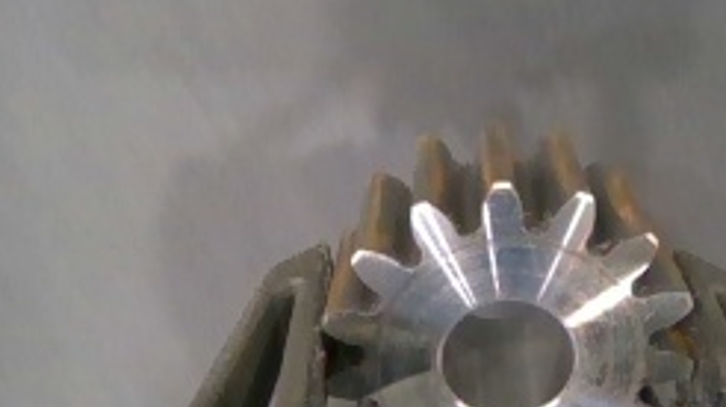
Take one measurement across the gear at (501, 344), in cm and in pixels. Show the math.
Physical span ≈ 3.0 cm
Opposite edges: (380, 346), (649, 342)
Span in the image = √((649 − 380)² + (346 − 342)²) = 269 px
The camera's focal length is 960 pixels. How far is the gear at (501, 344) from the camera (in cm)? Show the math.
Depth = focal length × physical span ÷ span in the image = 960 × 3.0 ÷ 269 = 10.7 cm
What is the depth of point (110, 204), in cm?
18.1
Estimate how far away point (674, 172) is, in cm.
17.9
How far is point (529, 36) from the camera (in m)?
0.168
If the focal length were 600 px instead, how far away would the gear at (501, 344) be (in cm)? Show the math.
Depth = focal length × physical span ÷ span in the image = 600 × 3.0 ÷ 269 = 6.7 cm
